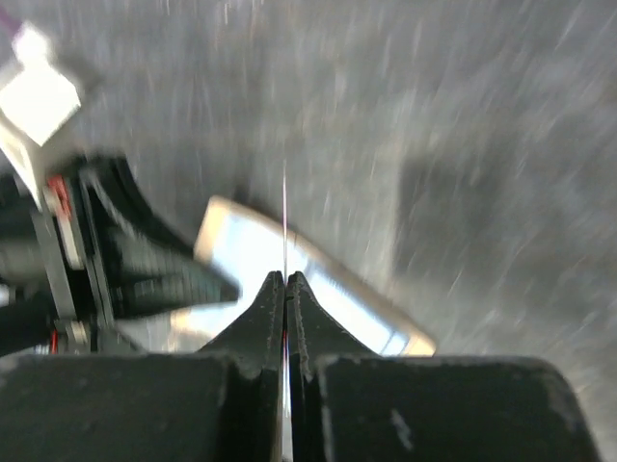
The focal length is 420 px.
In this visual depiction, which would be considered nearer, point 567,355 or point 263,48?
point 567,355

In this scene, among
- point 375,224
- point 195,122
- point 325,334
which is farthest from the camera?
point 195,122

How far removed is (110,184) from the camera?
24.2cm

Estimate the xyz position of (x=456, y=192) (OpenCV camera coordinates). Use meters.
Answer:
(0.072, -0.019, 0.206)

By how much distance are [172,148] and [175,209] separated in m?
0.047

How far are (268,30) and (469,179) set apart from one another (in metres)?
0.150

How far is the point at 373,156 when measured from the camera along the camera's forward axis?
0.745 ft

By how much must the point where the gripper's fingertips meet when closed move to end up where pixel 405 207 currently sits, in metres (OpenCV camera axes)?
(0.059, -0.030, 0.072)

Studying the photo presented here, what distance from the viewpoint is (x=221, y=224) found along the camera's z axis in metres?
0.280

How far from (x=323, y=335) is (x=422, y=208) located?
0.469 feet

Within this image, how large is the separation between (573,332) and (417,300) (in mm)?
70

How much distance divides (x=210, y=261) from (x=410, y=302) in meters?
0.140

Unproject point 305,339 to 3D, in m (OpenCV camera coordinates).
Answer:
(-0.001, 0.022, 0.086)

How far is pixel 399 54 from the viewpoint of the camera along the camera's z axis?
0.695ft

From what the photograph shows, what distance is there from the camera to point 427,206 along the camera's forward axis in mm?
215

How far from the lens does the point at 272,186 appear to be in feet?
0.878

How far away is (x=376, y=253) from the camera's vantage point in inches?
9.22

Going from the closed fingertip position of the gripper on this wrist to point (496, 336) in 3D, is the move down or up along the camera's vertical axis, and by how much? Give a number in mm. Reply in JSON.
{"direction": "down", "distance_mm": 34}

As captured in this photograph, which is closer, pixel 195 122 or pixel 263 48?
pixel 263 48

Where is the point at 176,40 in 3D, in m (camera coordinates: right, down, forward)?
(-0.096, -0.138, 0.298)

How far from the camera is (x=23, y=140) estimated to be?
0.658ft

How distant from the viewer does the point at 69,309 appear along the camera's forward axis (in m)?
0.236

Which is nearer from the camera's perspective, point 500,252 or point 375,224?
point 500,252

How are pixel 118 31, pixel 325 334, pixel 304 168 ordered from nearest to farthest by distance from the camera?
pixel 325 334, pixel 304 168, pixel 118 31

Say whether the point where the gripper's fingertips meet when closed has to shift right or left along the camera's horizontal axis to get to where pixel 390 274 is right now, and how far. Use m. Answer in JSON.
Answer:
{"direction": "right", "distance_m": 0.053}

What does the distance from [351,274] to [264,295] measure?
0.135 m

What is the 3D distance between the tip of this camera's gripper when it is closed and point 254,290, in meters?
0.128
